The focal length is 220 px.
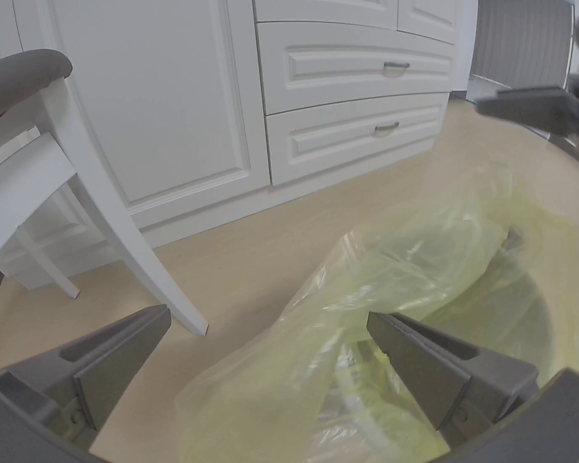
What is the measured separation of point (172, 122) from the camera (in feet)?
1.075

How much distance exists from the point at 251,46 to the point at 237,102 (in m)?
0.108

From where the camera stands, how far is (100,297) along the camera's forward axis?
399 millimetres

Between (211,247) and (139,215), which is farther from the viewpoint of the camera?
(211,247)

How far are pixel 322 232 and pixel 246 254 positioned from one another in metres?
0.193

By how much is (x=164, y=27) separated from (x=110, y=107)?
0.162 metres

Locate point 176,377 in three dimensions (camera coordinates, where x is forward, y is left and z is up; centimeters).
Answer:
(31.4, 18.7, -26.0)

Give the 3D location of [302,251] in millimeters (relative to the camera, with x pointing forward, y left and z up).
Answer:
(504, -31, -46)

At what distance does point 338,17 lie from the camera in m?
0.319

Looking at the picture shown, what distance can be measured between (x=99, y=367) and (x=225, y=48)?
1.410 feet

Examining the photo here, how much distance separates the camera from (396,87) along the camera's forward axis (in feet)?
1.674

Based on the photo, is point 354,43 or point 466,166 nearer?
point 354,43

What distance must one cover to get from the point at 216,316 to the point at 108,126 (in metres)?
0.402

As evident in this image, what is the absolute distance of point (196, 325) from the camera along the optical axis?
1.100ft

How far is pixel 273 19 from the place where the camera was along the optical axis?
0.279 metres

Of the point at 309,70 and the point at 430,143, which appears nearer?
the point at 309,70

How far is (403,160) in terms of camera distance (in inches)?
30.42

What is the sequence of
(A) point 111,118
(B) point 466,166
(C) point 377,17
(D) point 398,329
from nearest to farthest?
1. (D) point 398,329
2. (A) point 111,118
3. (C) point 377,17
4. (B) point 466,166

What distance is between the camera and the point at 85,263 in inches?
16.60

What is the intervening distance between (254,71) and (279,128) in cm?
13.4

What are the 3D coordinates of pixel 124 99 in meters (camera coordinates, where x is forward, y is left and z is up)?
(0.257, 0.274, 0.214)

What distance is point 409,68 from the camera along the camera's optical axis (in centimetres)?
48.7

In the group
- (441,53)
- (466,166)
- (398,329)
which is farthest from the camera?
(466,166)
